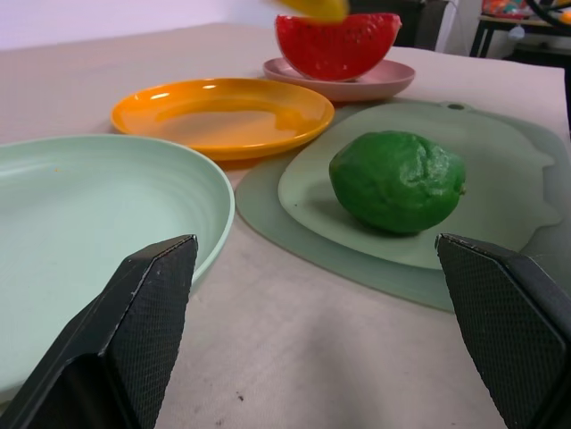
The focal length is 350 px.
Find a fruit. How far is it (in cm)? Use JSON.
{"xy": [399, 181], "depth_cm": 16.3}
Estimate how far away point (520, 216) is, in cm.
20.9
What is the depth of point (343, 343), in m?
0.14
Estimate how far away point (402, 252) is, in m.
0.18
